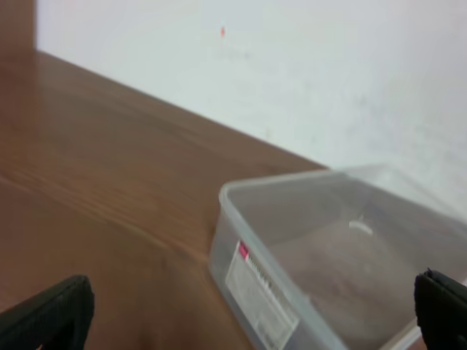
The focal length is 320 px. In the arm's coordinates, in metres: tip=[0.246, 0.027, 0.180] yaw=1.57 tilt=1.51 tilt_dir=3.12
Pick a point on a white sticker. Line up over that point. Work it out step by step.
White sticker: at (261, 294)
Going straight down, the gripper lands: below the picture
Offset right in the picture ~ 0.042 m
Offset up in the picture ~ 0.103 m
Picture right, in the arm's axes = (cos(yaw), sin(yaw)) = (cos(1.57), sin(1.57)) = (0.001, 1.000)
Picture up, in the arm's axes = (-sin(yaw), cos(yaw)) = (-1.000, 0.001)
Move = offset right * picture right + offset up * picture up = 0.042 * (0.001, 1.000) + 0.103 * (-1.000, 0.001) = (-0.103, 0.042) m
Goal = tip + move = (0.246, 0.027) + (-0.103, 0.042) = (0.143, 0.069) m
Distance to move = sqrt((-0.103)**2 + 0.042**2) = 0.111 m
Lined up to begin with (within 0.02 m)? 0.111 >= 0.02, so no
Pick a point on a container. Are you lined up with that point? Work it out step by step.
Container: at (292, 178)
Going straight down, the gripper lands: below the picture
Offset right in the picture ~ 0.061 m
Offset up in the picture ~ 0.227 m
Picture right, in the arm's axes = (cos(yaw), sin(yaw)) = (cos(1.57), sin(1.57)) = (0.001, 1.000)
Picture up, in the arm's axes = (-sin(yaw), cos(yaw)) = (-1.000, 0.001)
Move = offset right * picture right + offset up * picture up = 0.061 * (0.001, 1.000) + 0.227 * (-1.000, 0.001) = (-0.227, 0.061) m
Goal = tip + move = (0.246, 0.027) + (-0.227, 0.061) = (0.019, 0.088) m
Distance to move = sqrt((-0.227)**2 + 0.061**2) = 0.235 m
Lined up (within 0.02 m)? 0.235 >= 0.02, so no
